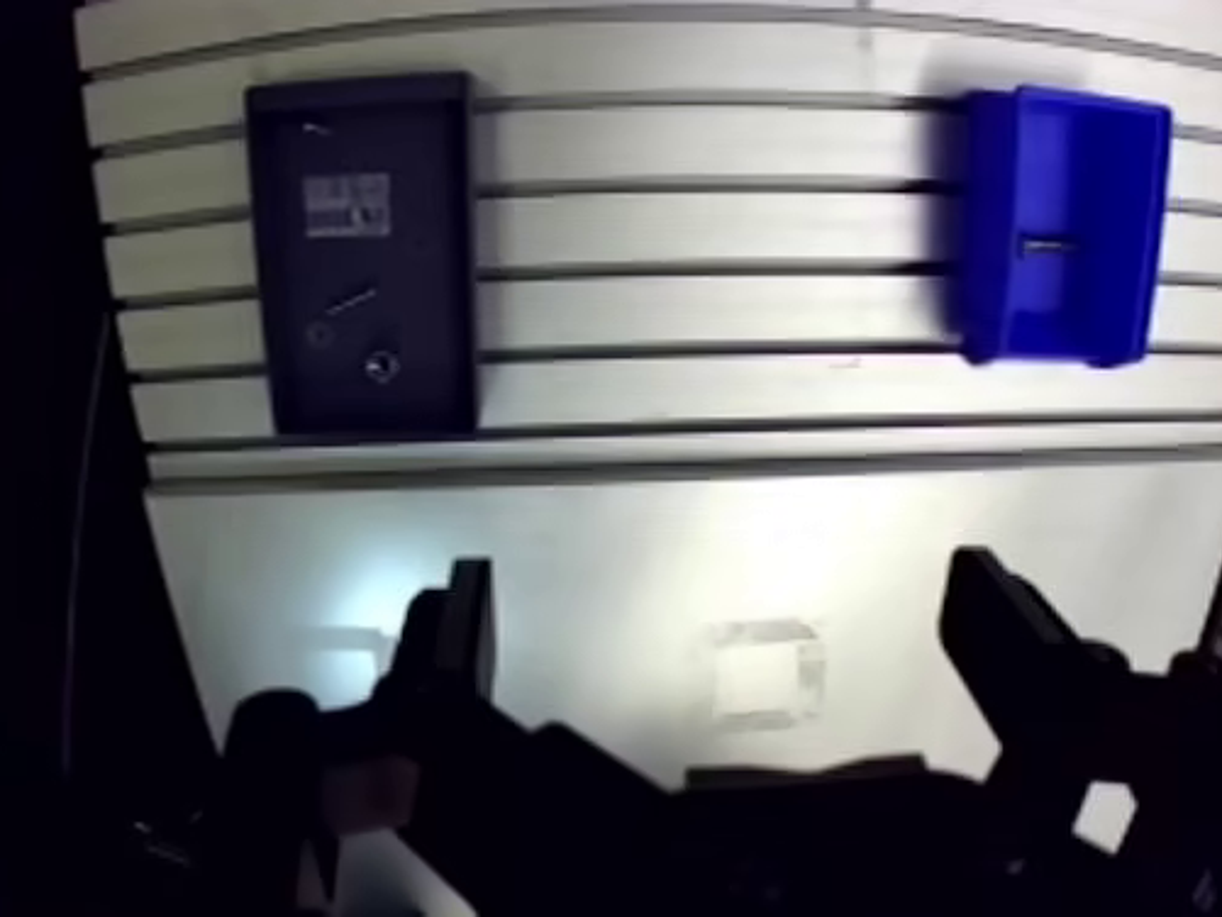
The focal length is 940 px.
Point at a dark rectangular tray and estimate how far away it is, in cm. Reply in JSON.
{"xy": [423, 293], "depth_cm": 53.7}
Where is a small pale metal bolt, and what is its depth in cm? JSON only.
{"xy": [1040, 247], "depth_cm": 51.3}
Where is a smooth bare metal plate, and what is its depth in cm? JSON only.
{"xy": [750, 537], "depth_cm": 59.2}
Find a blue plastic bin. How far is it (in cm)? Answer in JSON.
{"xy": [1128, 230], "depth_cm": 46.4}
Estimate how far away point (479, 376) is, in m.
0.539
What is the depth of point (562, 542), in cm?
59.7
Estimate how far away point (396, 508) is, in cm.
59.1
